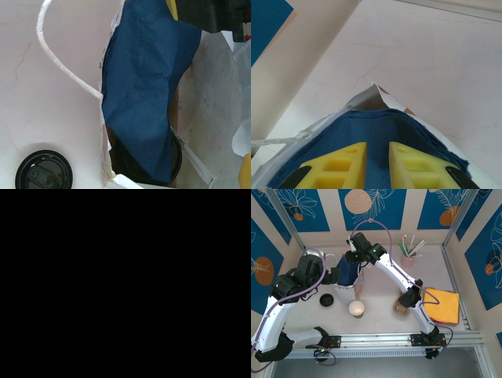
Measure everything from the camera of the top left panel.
Which way to the white gift bag @ <223, 104> from the tool tip, left or right? Answer in JSON.
Answer: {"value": "right"}
What lateral and vertical jog brings the TCP onto the line toward the loose black lid @ <43, 179> (m)? Answer in JSON. Use signs: + is left and up.
Answer: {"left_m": 0.098, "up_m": -0.275}
Should you shift left or right to be lined up with the black-lidded takeout coffee @ <175, 157>? Answer in JSON.
Answer: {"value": "right"}
